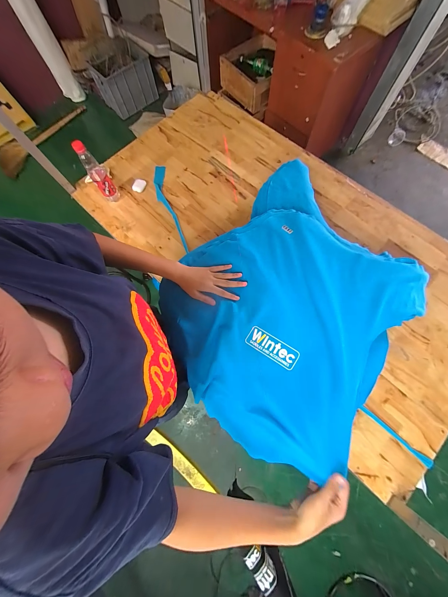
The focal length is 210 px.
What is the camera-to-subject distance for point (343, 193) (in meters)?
0.81

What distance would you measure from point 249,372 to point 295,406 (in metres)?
0.12

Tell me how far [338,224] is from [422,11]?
1.71 metres

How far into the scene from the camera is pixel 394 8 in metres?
1.18

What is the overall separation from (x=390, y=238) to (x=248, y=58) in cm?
212.1

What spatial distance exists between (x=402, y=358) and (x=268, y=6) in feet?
7.20

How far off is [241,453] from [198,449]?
26.9 cm

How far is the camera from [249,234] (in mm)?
611

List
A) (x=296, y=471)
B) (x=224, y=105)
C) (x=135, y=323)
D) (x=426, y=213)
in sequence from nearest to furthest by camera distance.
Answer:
(x=135, y=323), (x=224, y=105), (x=296, y=471), (x=426, y=213)

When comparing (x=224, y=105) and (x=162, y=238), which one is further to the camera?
(x=224, y=105)

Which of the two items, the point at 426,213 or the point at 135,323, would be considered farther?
the point at 426,213

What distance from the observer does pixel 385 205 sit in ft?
2.58

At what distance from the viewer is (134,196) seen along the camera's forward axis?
835mm

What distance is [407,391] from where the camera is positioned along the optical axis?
0.61 metres

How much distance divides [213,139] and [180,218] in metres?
0.41

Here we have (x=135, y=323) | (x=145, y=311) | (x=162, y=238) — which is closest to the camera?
(x=135, y=323)

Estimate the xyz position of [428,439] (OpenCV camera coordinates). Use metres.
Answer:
(0.554, 0.384, 0.569)

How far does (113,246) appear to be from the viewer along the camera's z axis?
0.49m

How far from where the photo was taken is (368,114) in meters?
1.79

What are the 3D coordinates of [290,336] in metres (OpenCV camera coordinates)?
(0.162, 0.094, 0.514)

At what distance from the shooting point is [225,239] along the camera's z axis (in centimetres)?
61.4

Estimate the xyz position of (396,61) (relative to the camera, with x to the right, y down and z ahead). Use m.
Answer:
(1.216, -1.666, 1.477)
